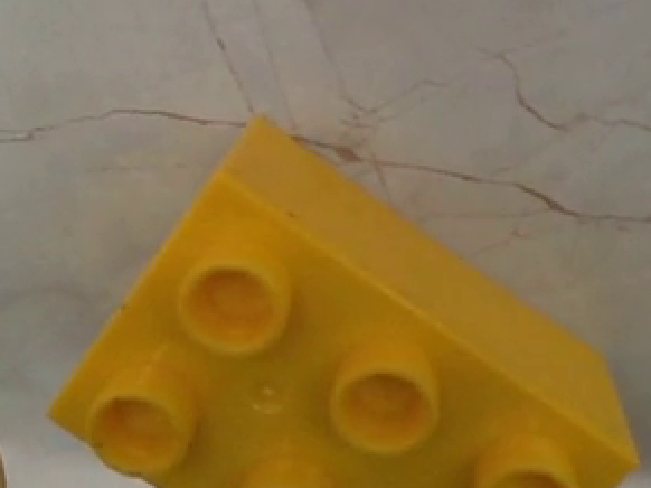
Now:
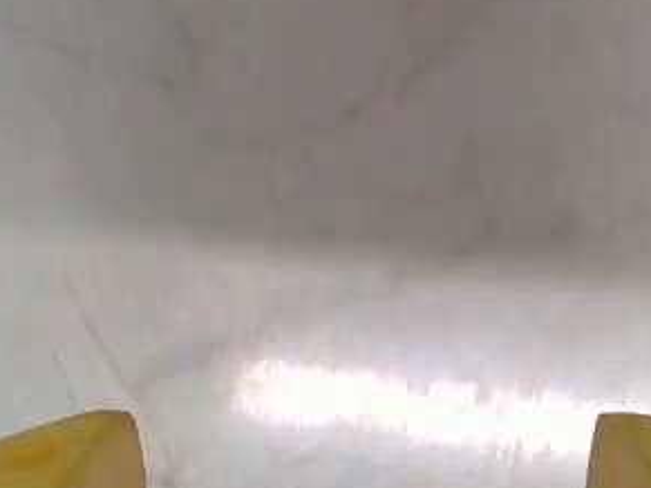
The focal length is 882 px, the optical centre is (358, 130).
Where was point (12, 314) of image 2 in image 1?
out of view
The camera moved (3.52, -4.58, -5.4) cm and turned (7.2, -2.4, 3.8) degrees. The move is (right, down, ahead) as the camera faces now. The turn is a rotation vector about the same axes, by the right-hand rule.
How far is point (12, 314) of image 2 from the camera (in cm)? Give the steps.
Match in image 1: out of view, so can't triangulate
Depth ~ 14.5 cm
